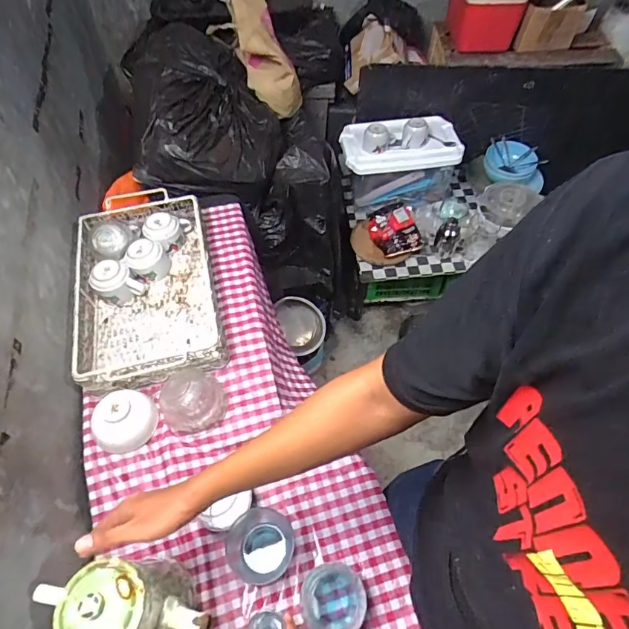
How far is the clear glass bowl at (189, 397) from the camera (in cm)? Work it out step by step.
Edge pixels: (158, 401), (228, 401)
Real span ≈ 12.1 cm
Span in the image = 228 - 158 = 70 px
Focal length ≈ 430 px
Distance = focal length * real span / span in the image = 430 * 12.1 / 70 = 74.3 cm
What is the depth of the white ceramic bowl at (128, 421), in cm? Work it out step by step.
Edge pixels: (90, 421), (158, 421)
Real span ≈ 11.6 cm
Span in the image = 158 - 90 = 68 px
Distance = focal length * real span / span in the image = 430 * 11.6 / 68 = 73.4 cm
